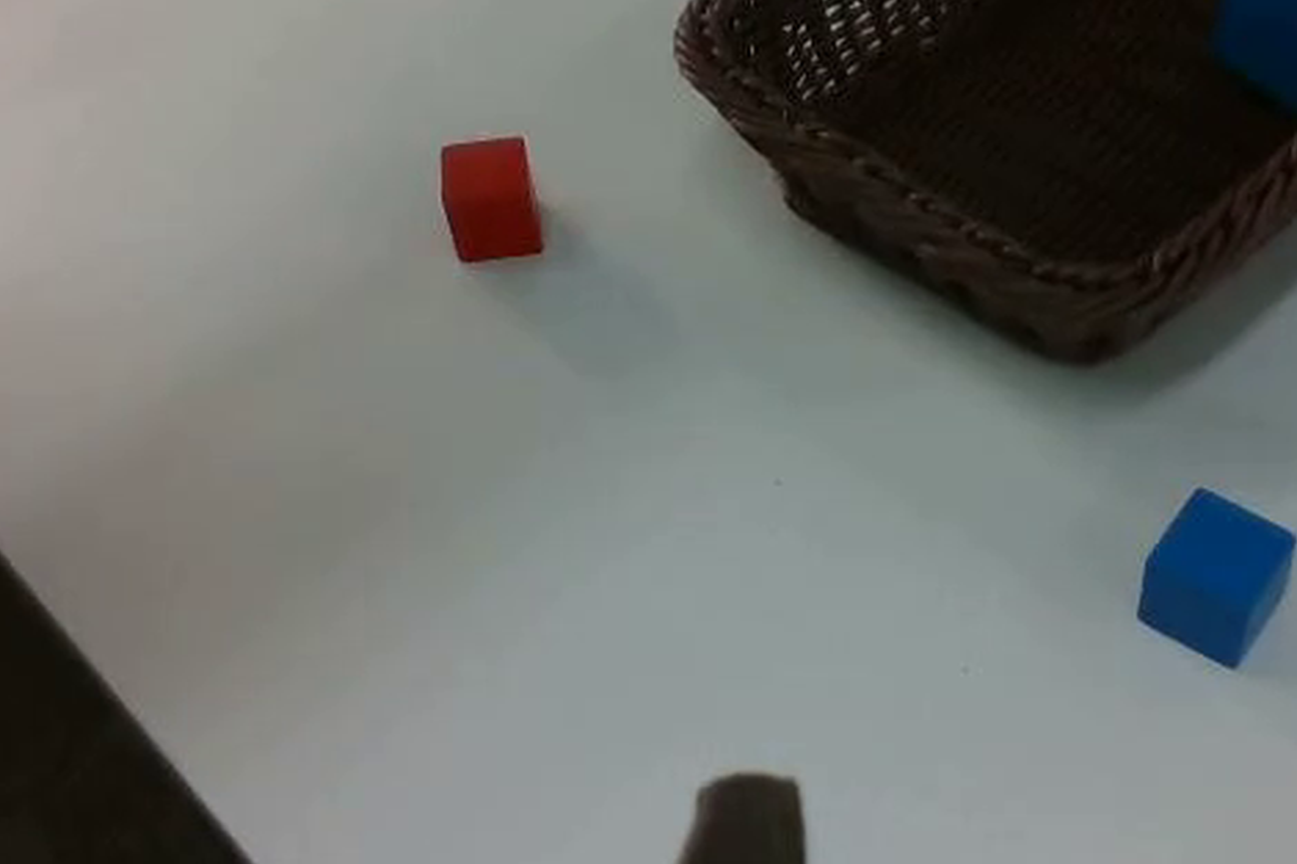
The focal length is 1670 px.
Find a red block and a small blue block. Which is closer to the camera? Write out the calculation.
Red block: at (489, 200), depth ≈ 57.2 cm
Small blue block: at (1218, 572), depth ≈ 44.1 cm
Depths: 44.1 < 57.2
Closer to the camera: small blue block
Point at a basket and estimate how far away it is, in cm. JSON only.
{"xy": [939, 227], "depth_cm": 49.2}
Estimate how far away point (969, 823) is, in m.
0.44
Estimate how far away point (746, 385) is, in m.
0.54
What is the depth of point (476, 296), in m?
0.58
